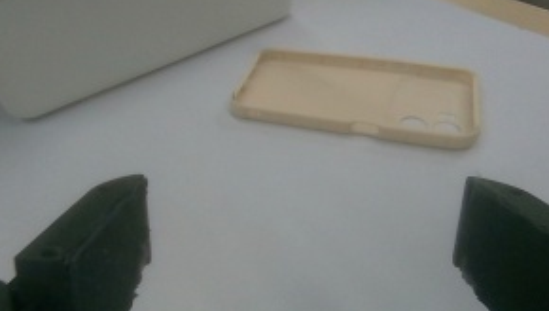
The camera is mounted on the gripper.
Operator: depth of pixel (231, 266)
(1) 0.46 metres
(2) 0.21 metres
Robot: 2
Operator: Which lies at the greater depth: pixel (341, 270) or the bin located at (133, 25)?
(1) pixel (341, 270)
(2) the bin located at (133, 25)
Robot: 2
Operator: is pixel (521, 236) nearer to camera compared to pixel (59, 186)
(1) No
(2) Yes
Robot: 2
